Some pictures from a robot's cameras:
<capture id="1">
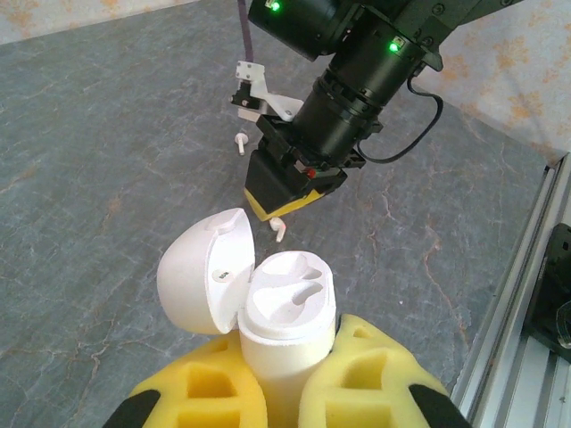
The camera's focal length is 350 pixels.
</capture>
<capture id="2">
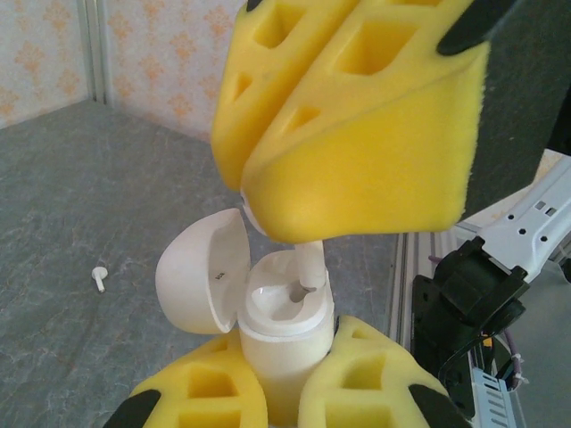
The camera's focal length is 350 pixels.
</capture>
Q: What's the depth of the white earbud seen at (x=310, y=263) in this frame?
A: 7.7cm.
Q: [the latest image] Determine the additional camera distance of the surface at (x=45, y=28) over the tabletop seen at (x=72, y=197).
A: 12.4cm.
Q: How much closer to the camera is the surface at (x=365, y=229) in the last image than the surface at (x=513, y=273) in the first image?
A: 34.3cm.
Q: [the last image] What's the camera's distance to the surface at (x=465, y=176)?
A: 5.7cm.
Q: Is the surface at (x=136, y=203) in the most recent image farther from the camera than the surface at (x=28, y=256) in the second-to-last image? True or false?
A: True.
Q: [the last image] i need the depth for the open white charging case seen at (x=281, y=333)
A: 6.7cm.
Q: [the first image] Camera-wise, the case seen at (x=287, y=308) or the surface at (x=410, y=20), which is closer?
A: The case seen at (x=287, y=308).
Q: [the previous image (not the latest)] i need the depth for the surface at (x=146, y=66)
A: 52.5cm.
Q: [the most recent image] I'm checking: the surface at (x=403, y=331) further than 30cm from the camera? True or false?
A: True.
